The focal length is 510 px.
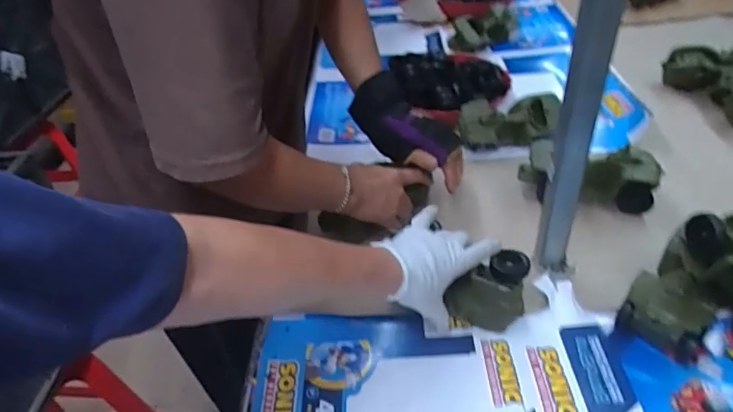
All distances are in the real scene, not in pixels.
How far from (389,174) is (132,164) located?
320mm

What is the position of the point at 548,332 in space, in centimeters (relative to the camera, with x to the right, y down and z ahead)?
(21.0, 14.6, 59.1)

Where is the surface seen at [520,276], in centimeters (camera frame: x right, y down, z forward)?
(17.2, 7.9, 57.3)

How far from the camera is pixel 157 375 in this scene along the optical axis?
1.302 metres

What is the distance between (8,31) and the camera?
5.042 ft

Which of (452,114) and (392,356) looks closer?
(392,356)

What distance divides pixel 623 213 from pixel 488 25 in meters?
0.634

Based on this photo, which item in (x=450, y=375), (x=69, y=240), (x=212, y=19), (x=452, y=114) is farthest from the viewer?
(x=452, y=114)

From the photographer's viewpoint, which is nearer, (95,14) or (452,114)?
(95,14)

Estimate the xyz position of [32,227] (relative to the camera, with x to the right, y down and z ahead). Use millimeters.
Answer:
(-152, 10, 234)

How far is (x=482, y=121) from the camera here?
844mm

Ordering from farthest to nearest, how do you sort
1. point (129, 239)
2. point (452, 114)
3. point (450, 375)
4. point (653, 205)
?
1. point (452, 114)
2. point (653, 205)
3. point (450, 375)
4. point (129, 239)

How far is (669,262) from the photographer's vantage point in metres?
0.601

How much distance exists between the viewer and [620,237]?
2.413 feet

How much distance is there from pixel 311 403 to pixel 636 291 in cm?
37.0

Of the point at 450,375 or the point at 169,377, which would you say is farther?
the point at 169,377

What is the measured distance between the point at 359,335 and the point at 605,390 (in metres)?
0.274

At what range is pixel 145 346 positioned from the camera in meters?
1.273

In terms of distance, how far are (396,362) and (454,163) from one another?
287 millimetres

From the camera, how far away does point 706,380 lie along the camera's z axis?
534mm

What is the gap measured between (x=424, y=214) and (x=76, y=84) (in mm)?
394

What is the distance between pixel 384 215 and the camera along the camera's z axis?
68.3 cm

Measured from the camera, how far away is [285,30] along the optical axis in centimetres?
56.9
